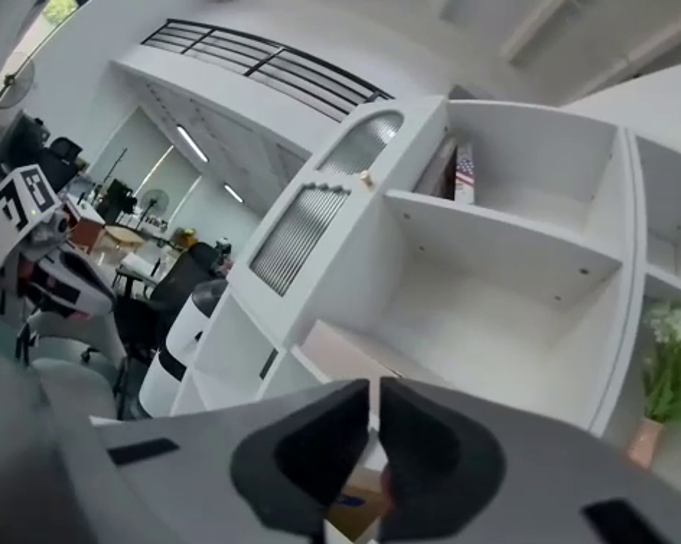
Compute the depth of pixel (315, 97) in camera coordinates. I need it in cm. 219.4cm
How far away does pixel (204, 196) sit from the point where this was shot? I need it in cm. 559.5cm
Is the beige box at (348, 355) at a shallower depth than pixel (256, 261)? Yes
